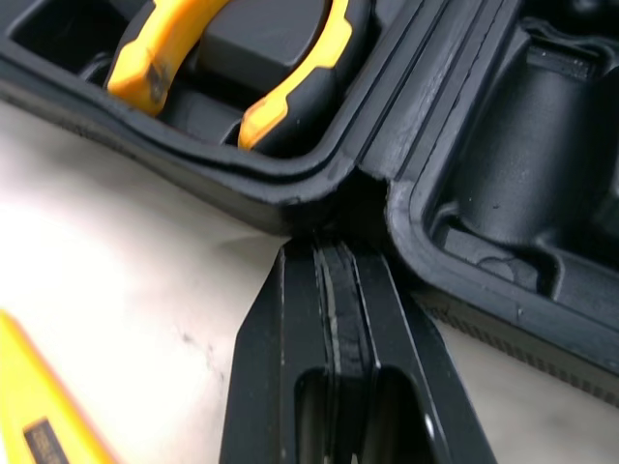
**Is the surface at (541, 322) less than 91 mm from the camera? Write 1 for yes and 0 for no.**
1

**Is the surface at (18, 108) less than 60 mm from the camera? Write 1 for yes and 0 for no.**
0

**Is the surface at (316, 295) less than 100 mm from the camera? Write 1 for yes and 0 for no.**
1

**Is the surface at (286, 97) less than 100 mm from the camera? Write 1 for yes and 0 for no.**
1

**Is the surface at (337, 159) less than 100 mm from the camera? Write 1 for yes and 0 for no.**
1

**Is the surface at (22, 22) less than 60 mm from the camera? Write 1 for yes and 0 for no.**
0

